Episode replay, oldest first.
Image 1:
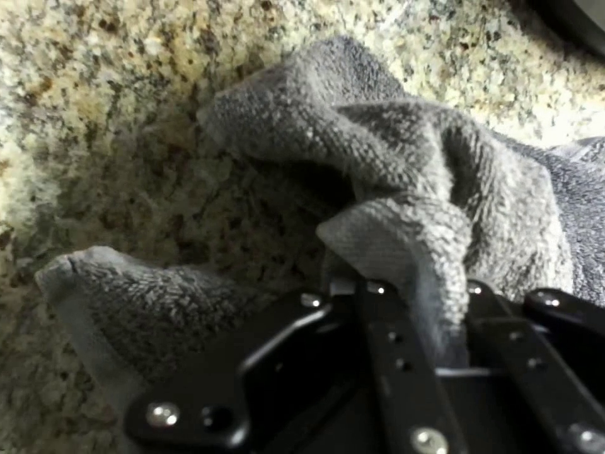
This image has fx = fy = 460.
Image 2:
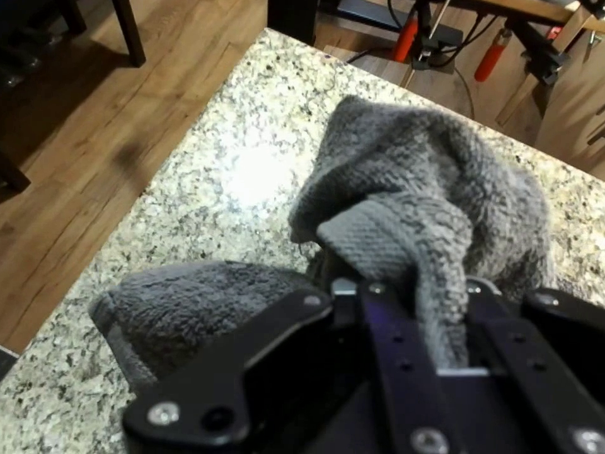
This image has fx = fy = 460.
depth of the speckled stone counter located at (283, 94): 486 millimeters
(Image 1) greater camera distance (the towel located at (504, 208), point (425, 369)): the towel located at (504, 208)
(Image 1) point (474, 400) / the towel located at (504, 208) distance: 69 millimeters
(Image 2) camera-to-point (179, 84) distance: 1503 millimeters
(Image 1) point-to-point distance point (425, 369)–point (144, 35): 254 millimeters
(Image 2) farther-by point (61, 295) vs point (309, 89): 716 millimeters
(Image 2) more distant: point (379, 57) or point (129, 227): point (379, 57)
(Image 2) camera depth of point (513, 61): 1662 millimeters
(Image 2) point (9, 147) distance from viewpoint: 1359 millimeters
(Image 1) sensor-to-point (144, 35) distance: 268 millimeters
